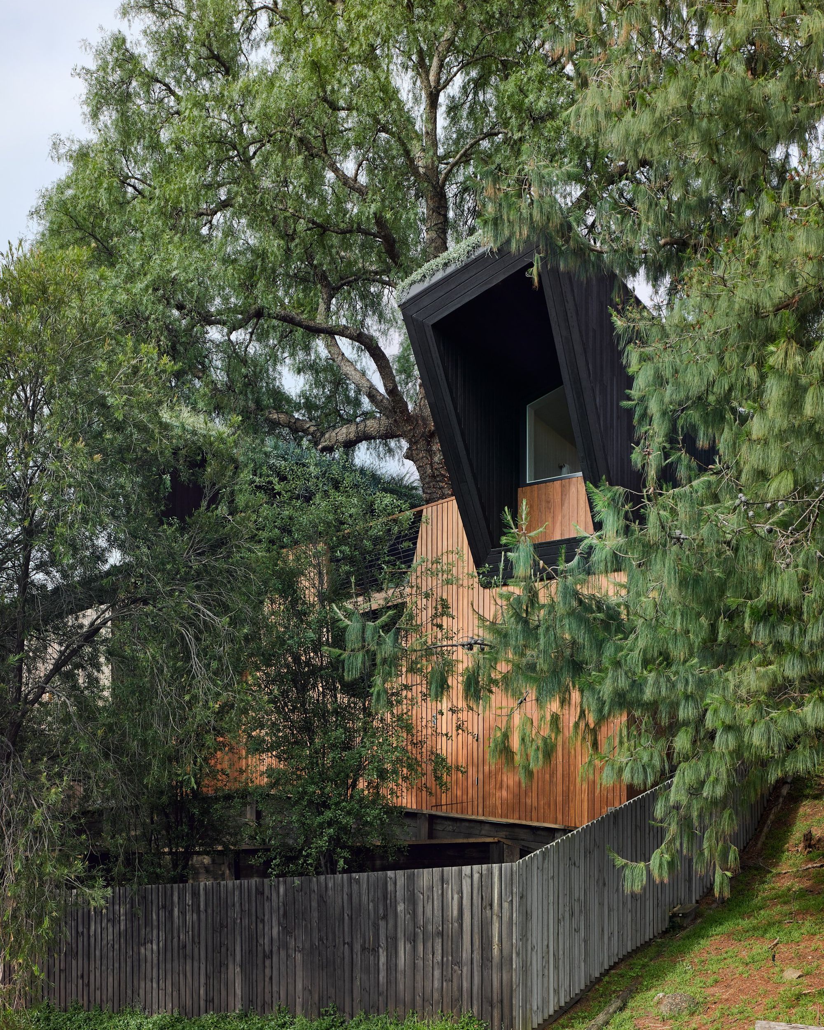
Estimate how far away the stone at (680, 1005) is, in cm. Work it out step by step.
Opposite edges: (658, 1008), (696, 1000)
Actual span ≈ 31.1 cm
Span in the image = √((696 - 658)² + (1008 - 1000)²) = 39 px
Focal length ≈ 930 px
Distance = focal length · actual span / span in the image = 930 · 31.1 / 39 = 741.6 cm
